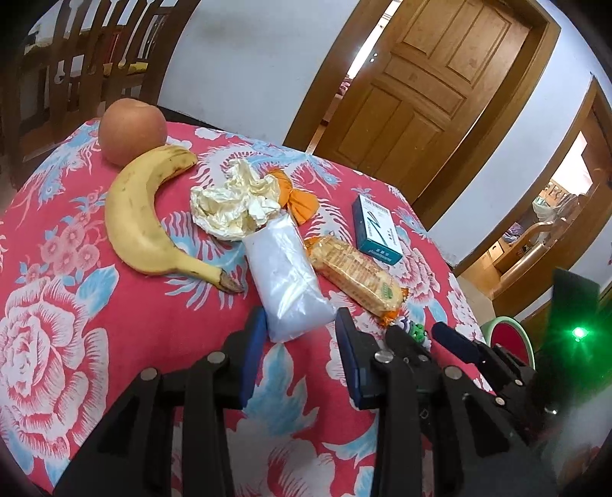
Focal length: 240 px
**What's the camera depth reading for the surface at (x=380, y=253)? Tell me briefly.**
The depth is 0.238 meters.

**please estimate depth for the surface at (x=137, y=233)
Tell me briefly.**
0.112 meters or so.

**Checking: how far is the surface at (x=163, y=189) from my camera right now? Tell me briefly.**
Its depth is about 0.178 meters.

